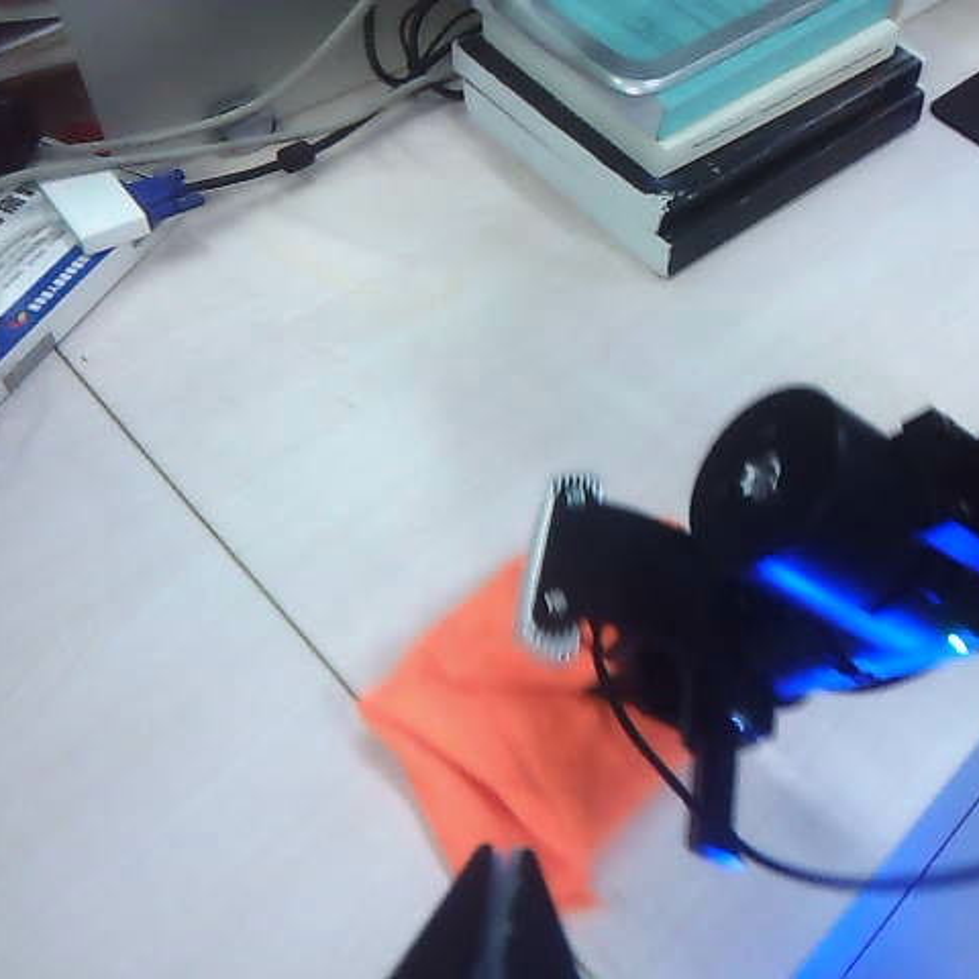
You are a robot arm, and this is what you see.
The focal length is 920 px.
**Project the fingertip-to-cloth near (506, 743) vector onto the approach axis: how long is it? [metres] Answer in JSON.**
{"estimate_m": 0.254}

